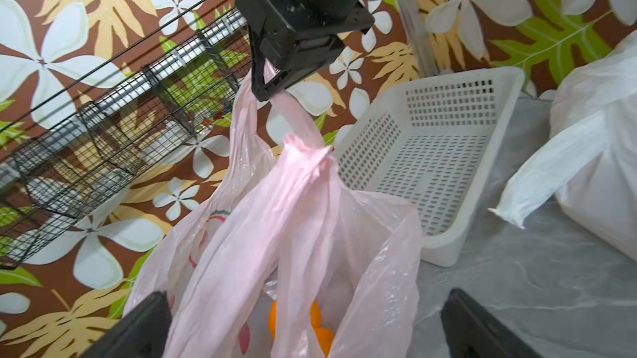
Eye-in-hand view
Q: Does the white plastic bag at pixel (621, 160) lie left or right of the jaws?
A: Right, that's it.
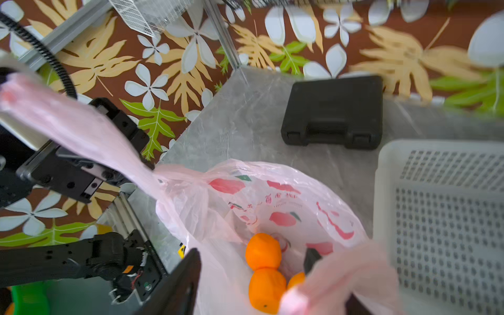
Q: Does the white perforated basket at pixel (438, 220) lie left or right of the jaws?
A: Right, that's it.
